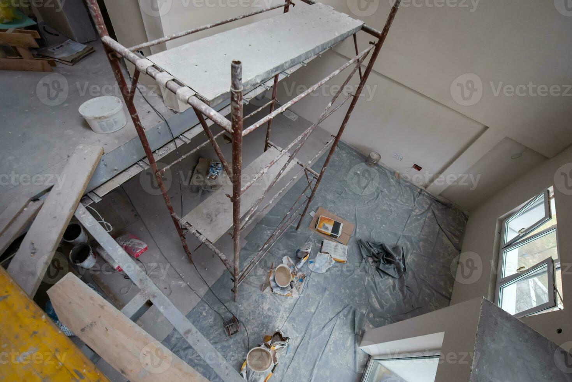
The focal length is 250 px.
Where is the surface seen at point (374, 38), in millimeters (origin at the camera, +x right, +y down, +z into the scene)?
(1515, -2602, 4270)

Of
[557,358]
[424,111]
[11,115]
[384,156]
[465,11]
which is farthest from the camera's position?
[384,156]

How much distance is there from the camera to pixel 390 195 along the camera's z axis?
5160mm

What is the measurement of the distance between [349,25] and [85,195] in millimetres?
3154

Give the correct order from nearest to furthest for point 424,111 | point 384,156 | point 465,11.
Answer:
point 465,11 < point 424,111 < point 384,156

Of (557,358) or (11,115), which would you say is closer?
(557,358)

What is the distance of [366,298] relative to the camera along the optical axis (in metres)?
3.85

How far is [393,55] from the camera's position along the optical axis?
430 cm

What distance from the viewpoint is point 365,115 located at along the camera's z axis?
525 cm

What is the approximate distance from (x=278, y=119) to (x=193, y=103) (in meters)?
4.83

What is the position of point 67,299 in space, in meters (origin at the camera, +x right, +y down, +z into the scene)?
(-1.48, 0.73, 1.69)

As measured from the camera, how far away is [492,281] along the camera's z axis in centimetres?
340

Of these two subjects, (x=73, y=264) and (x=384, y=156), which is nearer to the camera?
(x=73, y=264)

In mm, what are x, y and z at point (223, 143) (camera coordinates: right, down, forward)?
(-1328, -1003, 5301)

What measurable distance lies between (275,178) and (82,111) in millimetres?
2107

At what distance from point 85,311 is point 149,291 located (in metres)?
0.38

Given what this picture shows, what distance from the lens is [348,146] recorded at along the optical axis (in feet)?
19.1

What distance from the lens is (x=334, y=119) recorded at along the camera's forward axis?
5.71m

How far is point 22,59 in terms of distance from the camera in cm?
327

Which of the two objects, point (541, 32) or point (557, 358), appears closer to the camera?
point (557, 358)

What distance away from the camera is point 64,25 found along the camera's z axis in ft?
12.5

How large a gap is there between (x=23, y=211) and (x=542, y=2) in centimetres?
595

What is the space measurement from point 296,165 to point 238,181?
336cm
